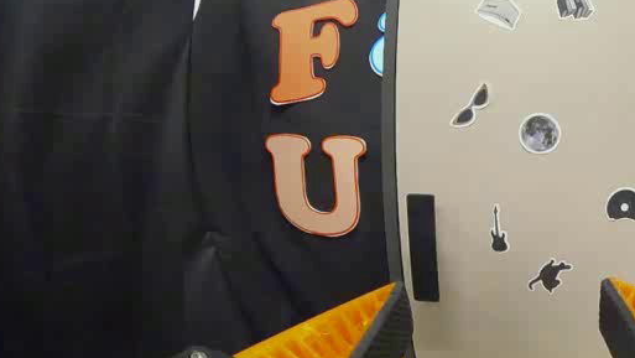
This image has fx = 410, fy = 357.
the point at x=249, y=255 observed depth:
1174 mm
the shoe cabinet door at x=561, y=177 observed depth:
356 mm
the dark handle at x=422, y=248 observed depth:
423 mm
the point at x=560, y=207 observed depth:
361 mm
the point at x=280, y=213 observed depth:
1121 mm
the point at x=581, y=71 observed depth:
332 mm
